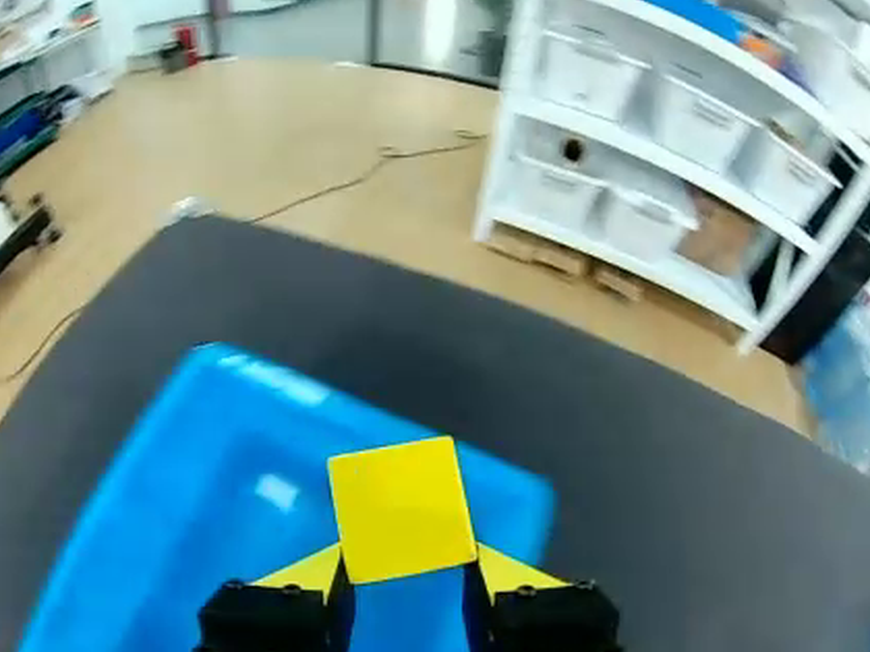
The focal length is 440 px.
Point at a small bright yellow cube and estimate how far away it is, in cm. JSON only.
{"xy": [398, 497], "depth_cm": 10.8}
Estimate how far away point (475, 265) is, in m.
1.426
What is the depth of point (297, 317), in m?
0.292
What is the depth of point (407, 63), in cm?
244.2
